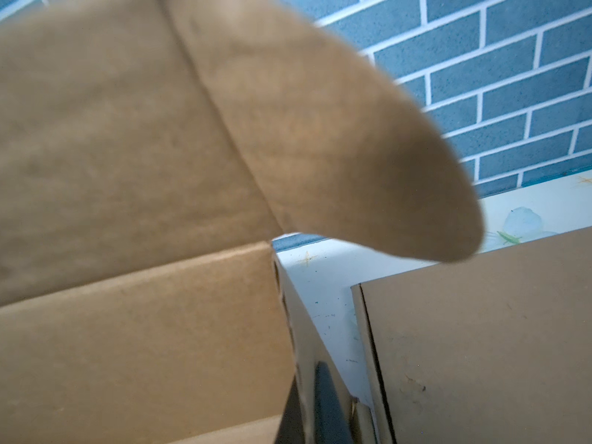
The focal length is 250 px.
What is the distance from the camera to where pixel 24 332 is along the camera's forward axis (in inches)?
3.75

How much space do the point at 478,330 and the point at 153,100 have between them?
0.207 meters

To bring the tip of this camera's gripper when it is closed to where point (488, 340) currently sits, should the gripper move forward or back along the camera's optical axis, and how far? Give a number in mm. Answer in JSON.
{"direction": "forward", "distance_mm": 61}

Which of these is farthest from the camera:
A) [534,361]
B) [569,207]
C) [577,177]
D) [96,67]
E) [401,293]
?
[577,177]

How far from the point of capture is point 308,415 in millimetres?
66

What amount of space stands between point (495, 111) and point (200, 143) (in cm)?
41.3

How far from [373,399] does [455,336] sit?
0.069 metres

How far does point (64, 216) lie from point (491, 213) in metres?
0.406

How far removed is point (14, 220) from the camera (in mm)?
63

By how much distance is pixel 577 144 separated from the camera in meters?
0.335

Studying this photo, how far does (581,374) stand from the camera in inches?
4.82

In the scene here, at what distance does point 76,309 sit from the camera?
0.294ft

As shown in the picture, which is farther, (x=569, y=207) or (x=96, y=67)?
(x=569, y=207)

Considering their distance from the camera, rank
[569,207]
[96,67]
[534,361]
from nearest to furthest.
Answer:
[96,67] < [534,361] < [569,207]

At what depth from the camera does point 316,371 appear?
0.082 m

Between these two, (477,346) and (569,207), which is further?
(569,207)

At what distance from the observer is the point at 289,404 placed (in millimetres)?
70

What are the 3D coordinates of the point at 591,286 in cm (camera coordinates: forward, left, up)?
(15.6, -20.0, -4.0)

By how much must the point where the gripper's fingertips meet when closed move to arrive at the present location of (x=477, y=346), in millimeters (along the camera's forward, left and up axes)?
(61, -113, -21)

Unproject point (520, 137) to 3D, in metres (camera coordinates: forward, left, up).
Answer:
(0.338, -0.315, 0.111)

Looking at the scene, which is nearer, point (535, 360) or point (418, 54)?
point (535, 360)

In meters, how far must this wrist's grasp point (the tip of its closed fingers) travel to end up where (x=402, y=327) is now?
0.119

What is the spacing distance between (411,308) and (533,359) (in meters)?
0.074

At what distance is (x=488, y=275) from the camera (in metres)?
0.189

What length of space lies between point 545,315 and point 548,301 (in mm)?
12

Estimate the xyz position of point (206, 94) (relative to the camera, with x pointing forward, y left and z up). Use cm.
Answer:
(4.9, 1.7, 2.2)

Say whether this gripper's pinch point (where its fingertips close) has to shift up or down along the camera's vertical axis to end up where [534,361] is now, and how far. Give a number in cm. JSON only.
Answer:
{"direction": "down", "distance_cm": 2.2}
